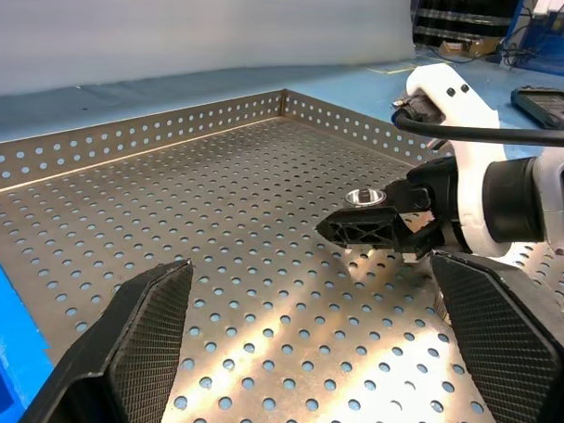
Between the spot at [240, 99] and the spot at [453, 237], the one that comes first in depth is the spot at [453, 237].
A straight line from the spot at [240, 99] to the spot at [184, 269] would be 41.1 cm long.
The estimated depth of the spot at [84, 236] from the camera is 27.3 cm.
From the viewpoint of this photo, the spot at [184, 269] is 9.9 cm away.
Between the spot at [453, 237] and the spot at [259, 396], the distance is 14.5 cm.
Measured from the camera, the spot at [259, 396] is 18.5 cm away.
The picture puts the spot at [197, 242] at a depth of 28.0 cm.
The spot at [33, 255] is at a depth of 25.0 cm.
